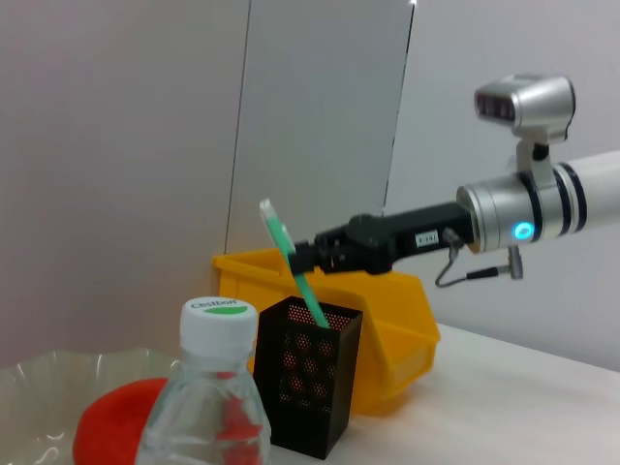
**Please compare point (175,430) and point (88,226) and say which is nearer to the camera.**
Point (175,430) and point (88,226) differ in depth, and the closer of them is point (175,430).

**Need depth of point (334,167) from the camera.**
Looking through the camera, point (334,167) is about 81.3cm away.

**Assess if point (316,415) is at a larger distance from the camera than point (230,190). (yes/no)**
No.

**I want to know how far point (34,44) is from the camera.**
Looking through the camera, point (34,44) is about 42.1cm away.

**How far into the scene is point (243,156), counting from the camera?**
In camera coordinates, point (243,156) has a depth of 64.1cm.

